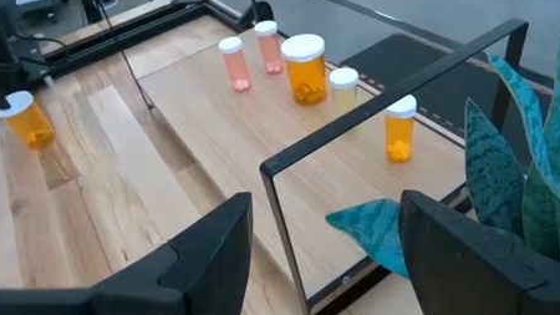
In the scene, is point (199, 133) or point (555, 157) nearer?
point (555, 157)

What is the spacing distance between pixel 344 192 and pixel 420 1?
2.569 metres

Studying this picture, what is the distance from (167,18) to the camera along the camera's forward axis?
77.8 centimetres

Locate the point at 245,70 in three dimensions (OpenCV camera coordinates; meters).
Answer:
(-0.041, -0.104, 0.481)

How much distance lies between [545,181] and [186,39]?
2.229 ft

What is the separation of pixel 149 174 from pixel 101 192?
5.8cm

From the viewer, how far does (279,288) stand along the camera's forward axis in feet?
1.140

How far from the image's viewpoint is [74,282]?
1.277 ft

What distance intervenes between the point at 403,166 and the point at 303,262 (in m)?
0.127

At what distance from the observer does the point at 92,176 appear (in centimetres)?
49.5

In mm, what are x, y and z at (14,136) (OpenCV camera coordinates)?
(-385, -31, 590)

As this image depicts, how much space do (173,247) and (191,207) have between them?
0.368m

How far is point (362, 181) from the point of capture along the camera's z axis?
0.357 meters

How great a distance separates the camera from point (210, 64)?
1.806 feet

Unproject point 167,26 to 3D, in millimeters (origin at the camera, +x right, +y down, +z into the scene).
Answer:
(-216, -251, 768)

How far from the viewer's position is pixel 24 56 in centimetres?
71.6

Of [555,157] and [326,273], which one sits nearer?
[555,157]

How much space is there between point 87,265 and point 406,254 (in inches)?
14.93

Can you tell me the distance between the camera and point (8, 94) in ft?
1.634

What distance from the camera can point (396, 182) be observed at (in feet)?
1.144

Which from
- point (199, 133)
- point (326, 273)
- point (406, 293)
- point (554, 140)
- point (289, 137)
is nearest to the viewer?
point (554, 140)

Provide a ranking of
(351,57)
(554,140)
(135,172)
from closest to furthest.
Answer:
(554,140)
(135,172)
(351,57)

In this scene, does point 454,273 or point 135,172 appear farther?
point 135,172
